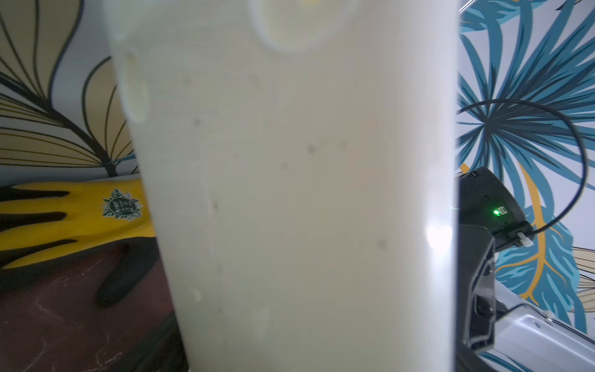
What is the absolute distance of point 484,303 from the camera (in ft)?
0.41

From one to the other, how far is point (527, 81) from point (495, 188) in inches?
19.27

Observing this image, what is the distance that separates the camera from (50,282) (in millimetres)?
204

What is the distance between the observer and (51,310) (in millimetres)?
196

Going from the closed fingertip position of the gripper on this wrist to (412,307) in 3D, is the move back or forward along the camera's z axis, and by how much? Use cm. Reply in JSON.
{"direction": "back", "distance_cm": 4.3}

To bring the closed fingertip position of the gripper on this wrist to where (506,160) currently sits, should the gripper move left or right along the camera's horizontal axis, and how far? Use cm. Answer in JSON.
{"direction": "right", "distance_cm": 50.8}

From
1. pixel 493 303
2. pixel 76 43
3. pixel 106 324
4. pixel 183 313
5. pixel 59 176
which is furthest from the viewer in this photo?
pixel 59 176

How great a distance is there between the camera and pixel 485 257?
117 millimetres

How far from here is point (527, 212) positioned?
50.0 cm

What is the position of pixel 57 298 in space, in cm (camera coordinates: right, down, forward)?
(-23.3, 10.2, 20.2)

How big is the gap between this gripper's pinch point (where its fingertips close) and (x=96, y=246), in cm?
24.2

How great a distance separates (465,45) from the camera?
1.647 feet

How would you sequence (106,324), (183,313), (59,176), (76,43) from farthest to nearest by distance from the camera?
(59,176) > (106,324) > (76,43) > (183,313)

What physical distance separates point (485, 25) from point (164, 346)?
0.75 metres

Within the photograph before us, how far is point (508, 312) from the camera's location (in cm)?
21.2

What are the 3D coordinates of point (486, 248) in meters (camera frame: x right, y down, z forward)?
(0.109, 0.034, 0.120)

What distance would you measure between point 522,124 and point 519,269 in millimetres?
337

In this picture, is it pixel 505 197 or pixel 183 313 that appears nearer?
pixel 183 313

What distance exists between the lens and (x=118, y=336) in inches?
8.60

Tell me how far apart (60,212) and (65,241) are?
0.101ft

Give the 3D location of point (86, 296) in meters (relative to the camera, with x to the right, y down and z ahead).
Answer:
(-0.218, 0.108, 0.216)

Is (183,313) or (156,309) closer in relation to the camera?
(183,313)

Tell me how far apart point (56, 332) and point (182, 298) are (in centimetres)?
24.7

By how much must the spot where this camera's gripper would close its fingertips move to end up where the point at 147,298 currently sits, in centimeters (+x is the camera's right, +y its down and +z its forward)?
(-17.9, 7.7, 15.4)

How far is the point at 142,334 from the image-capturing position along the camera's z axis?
9.13 inches

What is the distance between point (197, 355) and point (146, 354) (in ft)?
0.05

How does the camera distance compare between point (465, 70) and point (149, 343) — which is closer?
point (149, 343)
